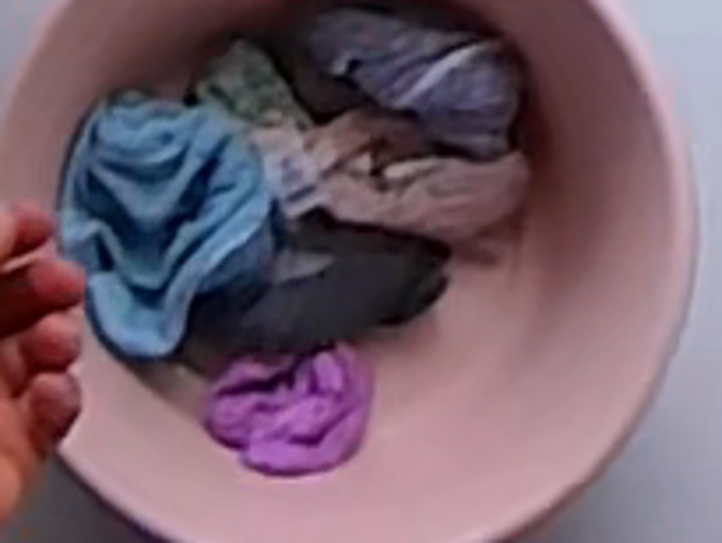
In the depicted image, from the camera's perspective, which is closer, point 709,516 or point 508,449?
point 508,449

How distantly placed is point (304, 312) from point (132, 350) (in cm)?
12.4

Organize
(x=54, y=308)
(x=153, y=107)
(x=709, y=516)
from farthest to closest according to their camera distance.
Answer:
1. (x=709, y=516)
2. (x=153, y=107)
3. (x=54, y=308)

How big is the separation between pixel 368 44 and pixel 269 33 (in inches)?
3.79

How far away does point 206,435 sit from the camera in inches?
53.11

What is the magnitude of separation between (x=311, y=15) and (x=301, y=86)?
49 millimetres

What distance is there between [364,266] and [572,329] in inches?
5.77

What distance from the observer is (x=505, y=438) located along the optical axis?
134.8 cm

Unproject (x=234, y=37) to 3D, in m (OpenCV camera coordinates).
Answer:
(-0.088, -0.164, 1.374)

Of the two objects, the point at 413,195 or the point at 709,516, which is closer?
the point at 413,195

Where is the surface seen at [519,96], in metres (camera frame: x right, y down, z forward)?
(0.103, -0.115, 1.321)

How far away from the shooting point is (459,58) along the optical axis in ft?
4.238

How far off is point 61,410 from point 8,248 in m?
0.054

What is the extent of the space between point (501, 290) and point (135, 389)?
0.855ft

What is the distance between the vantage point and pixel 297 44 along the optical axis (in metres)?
1.363

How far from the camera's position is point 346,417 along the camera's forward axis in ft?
4.433

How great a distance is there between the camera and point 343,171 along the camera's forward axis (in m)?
1.333

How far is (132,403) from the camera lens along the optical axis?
1326mm

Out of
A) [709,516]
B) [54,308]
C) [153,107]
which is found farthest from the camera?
[709,516]

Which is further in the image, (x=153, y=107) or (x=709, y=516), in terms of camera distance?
(x=709, y=516)

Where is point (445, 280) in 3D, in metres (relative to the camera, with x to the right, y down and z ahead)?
(0.058, 0.006, 1.374)

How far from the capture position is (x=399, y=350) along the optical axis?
1374 millimetres

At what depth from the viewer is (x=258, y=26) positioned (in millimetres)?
1372
